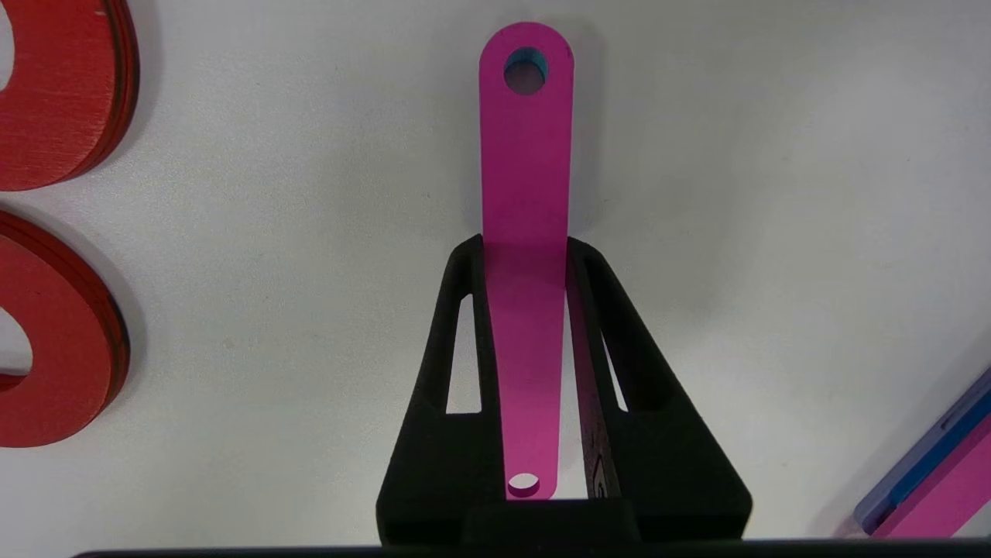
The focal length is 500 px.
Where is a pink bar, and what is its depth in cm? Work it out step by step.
Location: (526, 155)
Opposite edges: (485, 260), (566, 260)
Apparent span = 566 - 485 = 81 px
Physical span ≈ 1.8 cm
Distance = focal length · physical span / apparent span = 500 · 1.8 / 81 = 11.1 cm
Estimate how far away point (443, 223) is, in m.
0.129
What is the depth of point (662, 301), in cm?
13.8
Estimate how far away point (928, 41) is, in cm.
11.4
